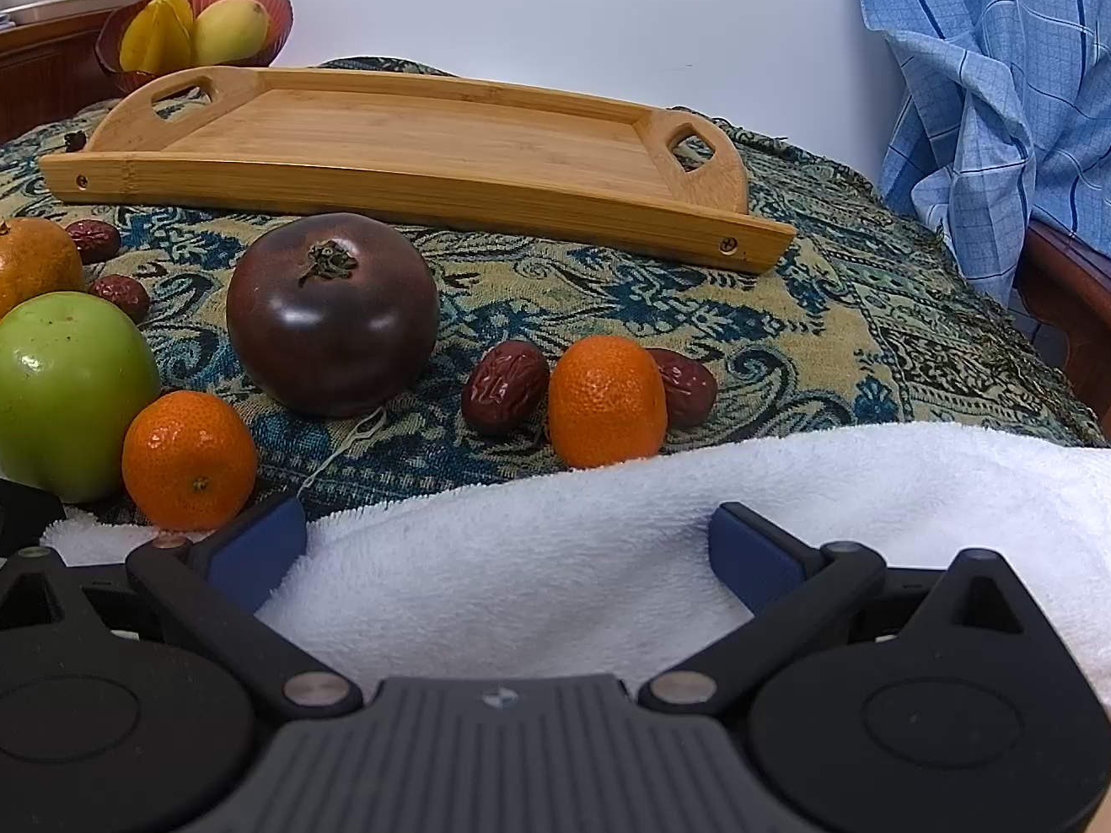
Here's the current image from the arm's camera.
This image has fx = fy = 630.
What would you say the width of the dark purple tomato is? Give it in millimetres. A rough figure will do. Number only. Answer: 64
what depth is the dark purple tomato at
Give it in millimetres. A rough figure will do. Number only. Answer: 169
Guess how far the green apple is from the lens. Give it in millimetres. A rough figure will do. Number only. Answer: 133
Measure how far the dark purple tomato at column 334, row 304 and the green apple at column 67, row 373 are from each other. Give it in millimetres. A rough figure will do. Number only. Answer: 76
